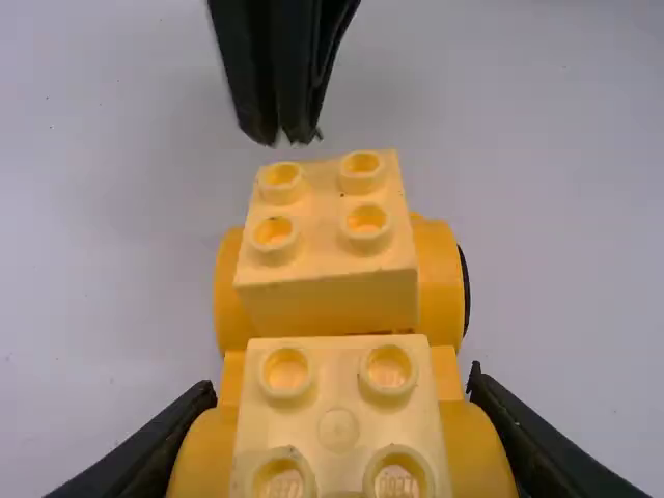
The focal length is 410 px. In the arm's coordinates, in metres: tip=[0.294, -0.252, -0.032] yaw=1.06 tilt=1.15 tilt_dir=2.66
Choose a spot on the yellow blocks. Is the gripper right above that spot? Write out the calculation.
Yellow blocks: pixel (327, 301)
Spot straight below the gripper: (343, 400)
Gap right in the image ~ 0.000 m
Gap up in the image ~ 0.004 m
Image right, in the arm's axes = (cos(yaw), sin(yaw)) = (cos(1.06), sin(1.06)) = (0.489, 0.872)
Image up, in the arm's axes = (-sin(yaw), cos(yaw)) = (-0.872, 0.489)
Move = gap right * image right + gap up * image up = 0.000 * (0.489, 0.872) + 0.004 * (-0.872, 0.489) = (-0.003, 0.002) m
New position = tip + move = (0.294, -0.252) + (-0.003, 0.002) = (0.291, -0.250) m
Length of the move = sqrt((-0.003)**2 + 0.002**2) = 0.004 m
Lined up (within 0.02 m)? 0.004 < 0.02, so yes
